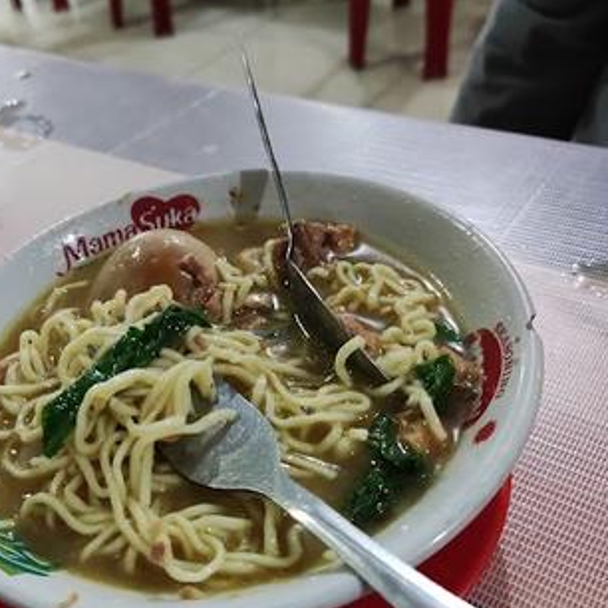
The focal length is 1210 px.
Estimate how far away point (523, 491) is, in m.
0.39
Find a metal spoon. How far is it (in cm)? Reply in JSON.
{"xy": [299, 279], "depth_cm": 42.2}
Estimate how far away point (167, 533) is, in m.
0.35
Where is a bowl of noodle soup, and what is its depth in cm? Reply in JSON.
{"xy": [150, 368], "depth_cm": 39.7}
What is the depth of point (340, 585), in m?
0.31
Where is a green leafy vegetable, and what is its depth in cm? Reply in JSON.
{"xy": [114, 364], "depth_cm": 39.4}
